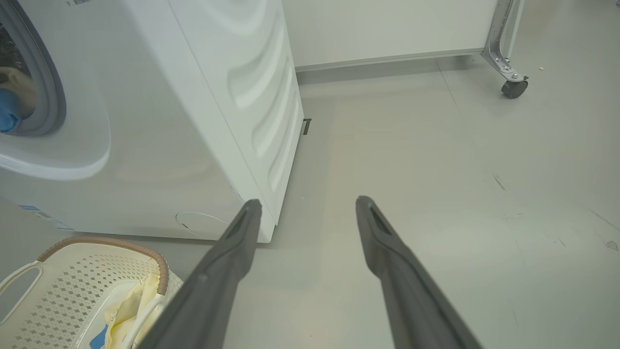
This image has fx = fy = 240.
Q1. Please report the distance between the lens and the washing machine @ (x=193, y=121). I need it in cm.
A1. 25.7 cm

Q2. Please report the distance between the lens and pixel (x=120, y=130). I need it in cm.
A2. 27.2 cm

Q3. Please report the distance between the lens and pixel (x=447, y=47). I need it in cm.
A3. 77.6 cm

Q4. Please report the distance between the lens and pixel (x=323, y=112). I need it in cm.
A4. 79.0 cm

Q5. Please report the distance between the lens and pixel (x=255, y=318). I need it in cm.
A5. 40.2 cm

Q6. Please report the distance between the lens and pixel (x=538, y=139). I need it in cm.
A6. 56.8 cm

